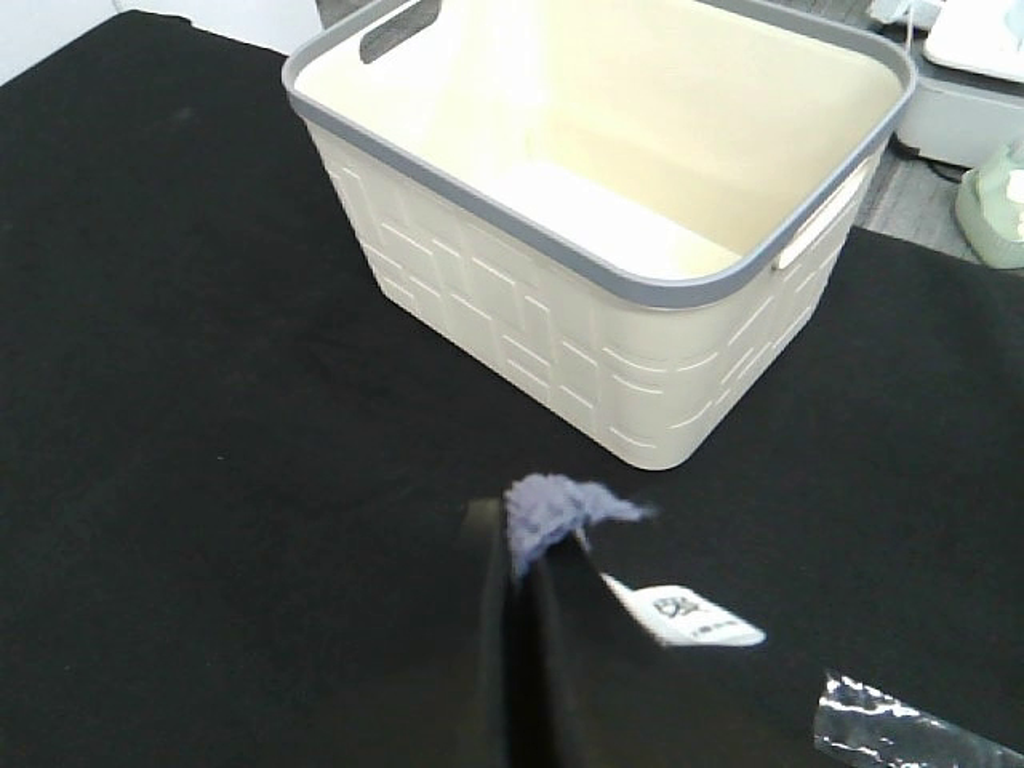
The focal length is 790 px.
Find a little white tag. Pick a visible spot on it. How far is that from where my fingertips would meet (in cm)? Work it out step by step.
Where the fingertips would meet: pixel (508, 556), depth ~ 12.1 cm
Little white tag: pixel (684, 615), depth ~ 48.2 cm
Ahead = object depth - fingertip depth = 48.2 - 12.1 = 36.1 cm
Right of the fingertips ~ 10.6 cm
Down from the fingertips ~ 13.0 cm
Straight-line distance = sqrt(ahead**2 + right**2 + down**2) = sqrt(36.1**2 + 10.6**2 + 13.0**2) = 39.8 cm
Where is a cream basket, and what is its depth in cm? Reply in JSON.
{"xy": [608, 320], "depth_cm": 42.5}
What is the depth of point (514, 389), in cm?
59.8
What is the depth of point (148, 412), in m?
0.623
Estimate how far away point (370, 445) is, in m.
0.581
